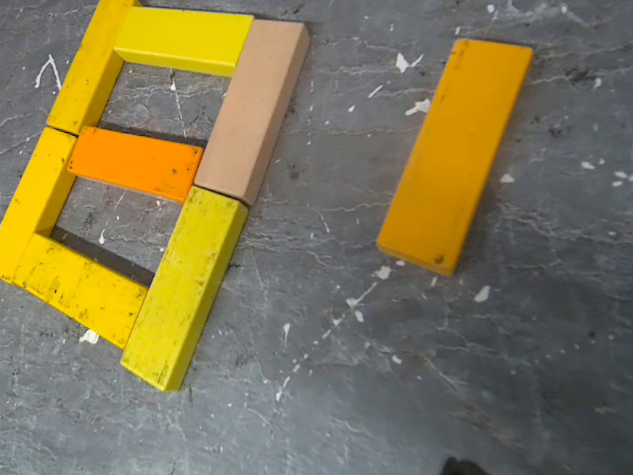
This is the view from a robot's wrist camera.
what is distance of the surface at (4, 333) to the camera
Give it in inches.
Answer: 10.4 in
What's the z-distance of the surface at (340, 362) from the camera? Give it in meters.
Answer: 0.217 m
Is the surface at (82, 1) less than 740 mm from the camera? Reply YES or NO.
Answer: YES
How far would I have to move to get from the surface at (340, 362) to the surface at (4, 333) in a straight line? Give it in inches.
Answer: 7.9 in
